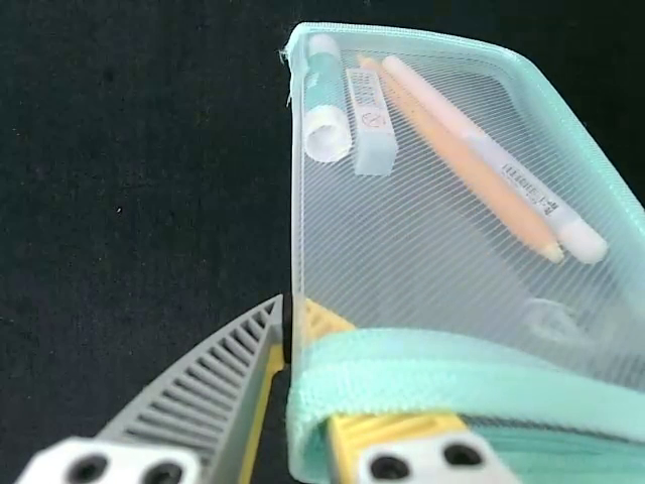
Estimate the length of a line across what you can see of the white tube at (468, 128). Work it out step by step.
Real size ≈ 14.0 cm
Endpoints: (397, 58), (600, 259)
Size in the image = √((600 − 397)² + (259 − 58)²) = 286 px
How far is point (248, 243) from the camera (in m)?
0.269
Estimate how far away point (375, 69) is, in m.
0.240
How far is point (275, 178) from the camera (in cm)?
26.5
